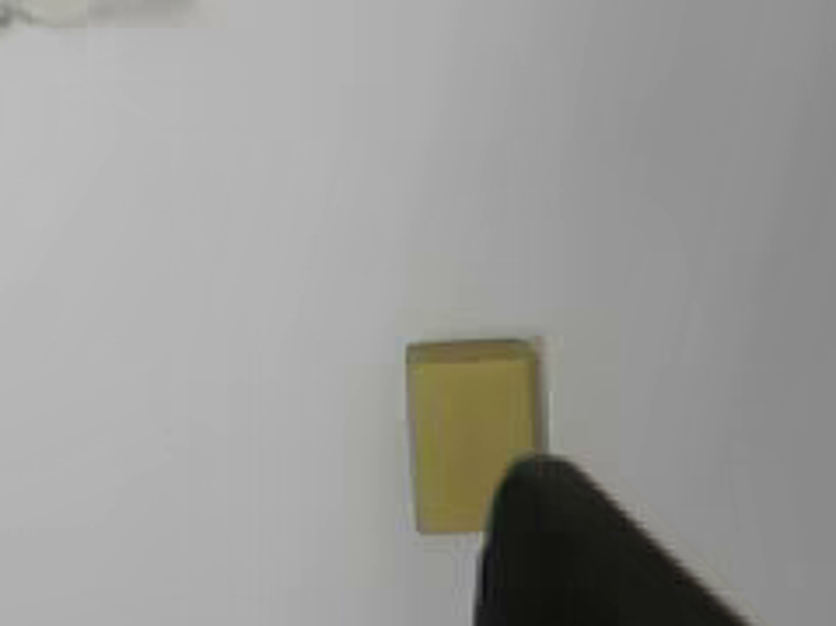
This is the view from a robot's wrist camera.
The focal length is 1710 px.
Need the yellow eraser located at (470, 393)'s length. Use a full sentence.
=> The real-world length of the yellow eraser located at (470, 393) comes to approximately 3.4 centimetres.
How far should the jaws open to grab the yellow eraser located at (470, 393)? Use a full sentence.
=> The real width of the yellow eraser located at (470, 393) is roughly 2.2 centimetres.
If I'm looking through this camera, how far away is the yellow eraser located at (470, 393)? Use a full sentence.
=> The distance between the lens and the yellow eraser located at (470, 393) is 29.6 centimetres.
